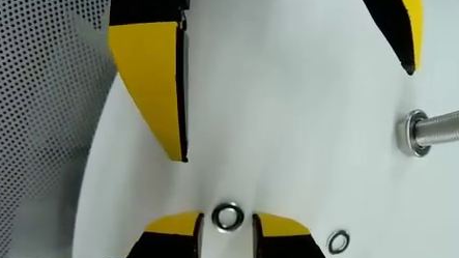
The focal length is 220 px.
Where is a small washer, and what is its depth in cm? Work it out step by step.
Position in the image: (227, 217)
Edge pixels: (211, 217), (244, 217)
Size in the image = 244 − 211 = 33 px
Physical size ≈ 1.9 cm
Distance from the camera = focal length × physical size / size in the image = 220 × 1.9 / 33 = 12.7 cm
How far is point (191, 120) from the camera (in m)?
0.131
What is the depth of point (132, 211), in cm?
12.2
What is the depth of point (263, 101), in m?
0.132
